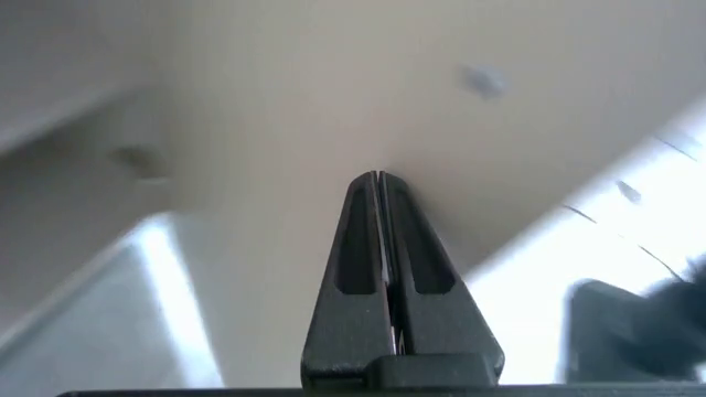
<question>Need depth of point <78, 365> from the camera.</question>
<answer>52.5 cm</answer>
